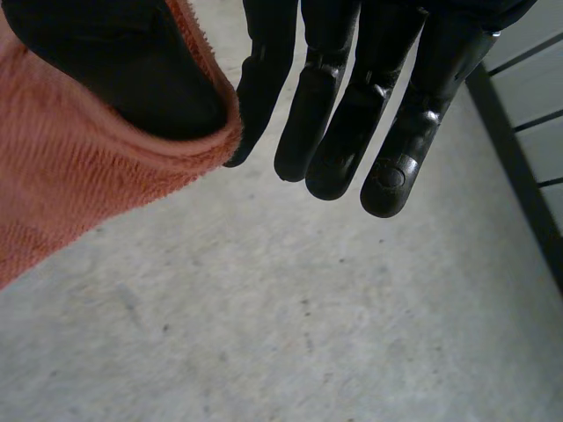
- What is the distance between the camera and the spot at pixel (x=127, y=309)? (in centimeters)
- Approximately 52.0 cm.
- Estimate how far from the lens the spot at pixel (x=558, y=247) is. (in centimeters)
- 114.1 cm or so.
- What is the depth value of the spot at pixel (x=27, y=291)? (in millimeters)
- Somewhere near 465 mm.
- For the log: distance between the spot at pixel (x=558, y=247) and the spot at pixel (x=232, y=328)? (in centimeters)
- Roughly 115.0 cm in a straight line.
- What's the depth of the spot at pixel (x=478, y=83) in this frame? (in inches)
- I'd estimate 46.3 in.
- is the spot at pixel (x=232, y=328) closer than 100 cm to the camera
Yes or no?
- Yes
